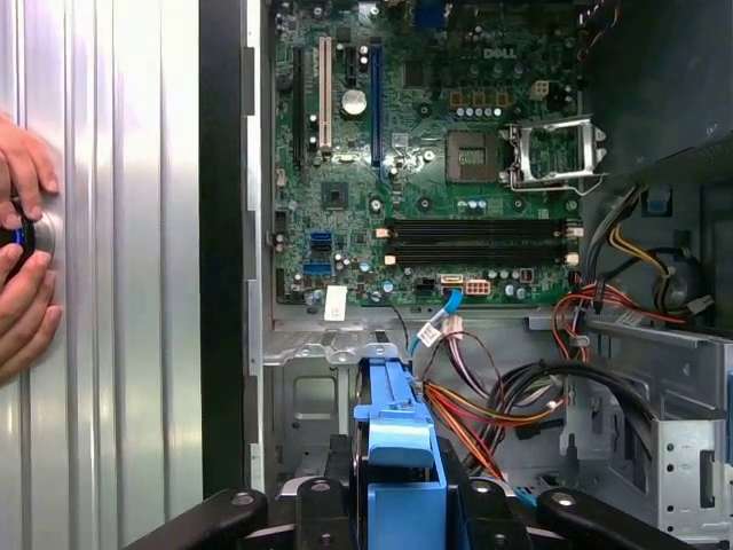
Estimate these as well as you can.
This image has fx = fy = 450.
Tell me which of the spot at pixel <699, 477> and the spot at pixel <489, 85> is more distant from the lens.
the spot at pixel <489, 85>
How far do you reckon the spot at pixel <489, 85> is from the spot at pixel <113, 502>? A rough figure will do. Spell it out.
eighteen inches
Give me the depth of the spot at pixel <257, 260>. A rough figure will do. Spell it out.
eight inches
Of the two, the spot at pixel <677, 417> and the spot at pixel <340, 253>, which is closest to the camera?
the spot at pixel <677, 417>
